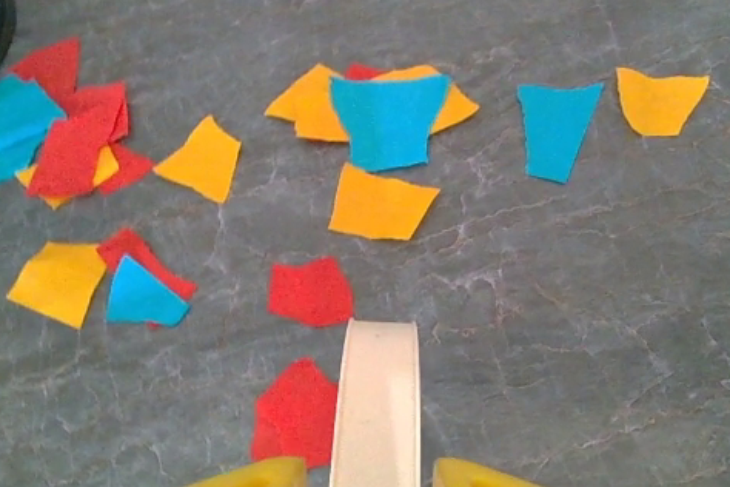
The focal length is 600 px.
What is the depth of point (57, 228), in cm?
35.7
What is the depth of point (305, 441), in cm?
27.6
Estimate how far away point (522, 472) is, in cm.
25.8
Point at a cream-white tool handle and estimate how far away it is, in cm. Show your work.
Position in the image: (376, 419)
Endpoints: (336, 420), (419, 427)
Size in the image = √((419 - 336)² + (427 - 420)²) = 83 px
Real size ≈ 2.2 cm
Distance = focal length · real size / size in the image = 600 · 2.2 / 83 = 15.9 cm
